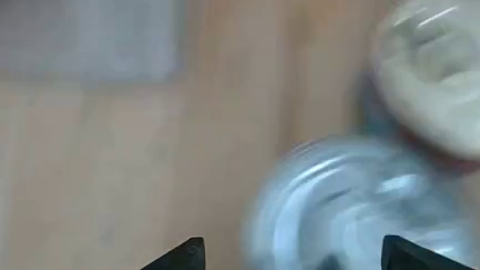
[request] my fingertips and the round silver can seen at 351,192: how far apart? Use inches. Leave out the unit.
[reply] 1.8
